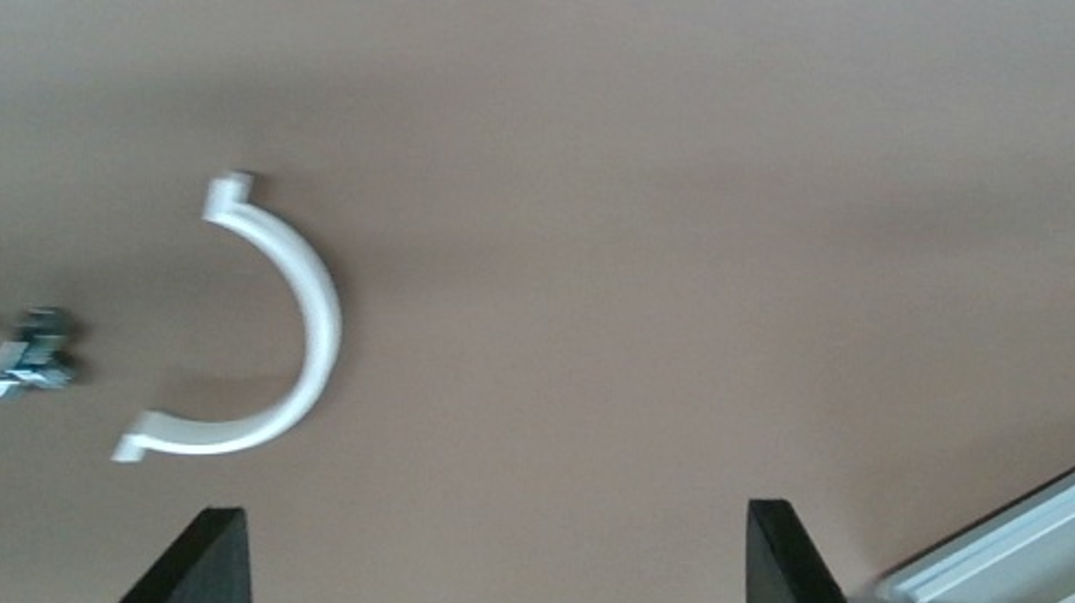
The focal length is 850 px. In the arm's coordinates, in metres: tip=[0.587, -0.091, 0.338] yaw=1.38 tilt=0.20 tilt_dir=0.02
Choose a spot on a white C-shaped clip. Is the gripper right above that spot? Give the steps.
White C-shaped clip: at (161, 433)
Going straight down, the gripper lands at: (511, 144)
Offset right in the picture ≈ -0.221 m
Offset up in the picture ≈ -0.173 m
Picture right, in the arm's axes = (cos(yaw), sin(yaw)) = (cos(1.38), sin(1.38)) = (0.190, 0.982)
Picture up, in the arm's axes = (-sin(yaw), cos(yaw)) = (-0.982, 0.190)
Move = offset right × picture right + offset up × picture up = -0.221 × (0.190, 0.982) + (-0.173) × (-0.982, 0.190) = (0.128, -0.250) m
Target = tip + move = (0.587, -0.091) + (0.128, -0.250) = (0.715, -0.341) m
Length of the move = √(0.128² + (-0.250)²) = 0.281 m
Lined up (within 0.02 m)? 0.281 ≥ 0.02, so no
